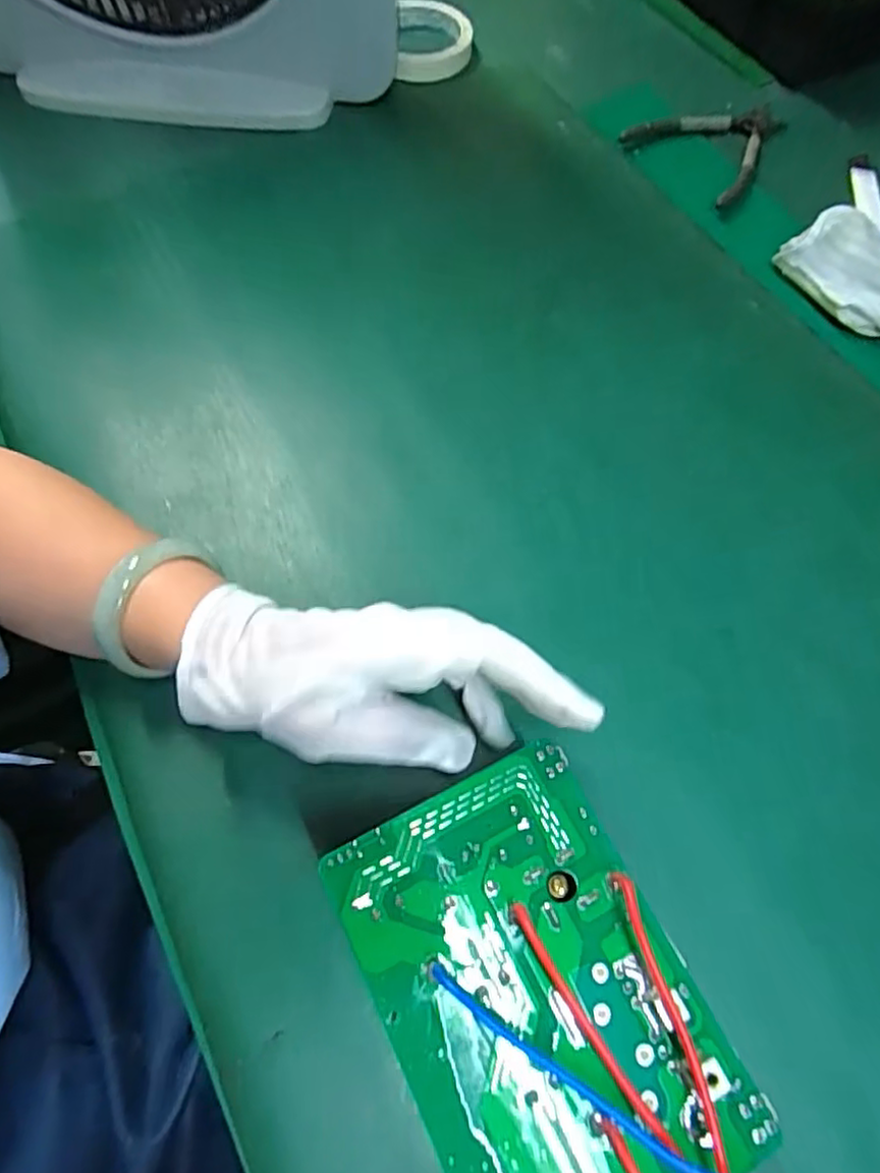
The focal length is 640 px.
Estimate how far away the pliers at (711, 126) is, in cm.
53.6
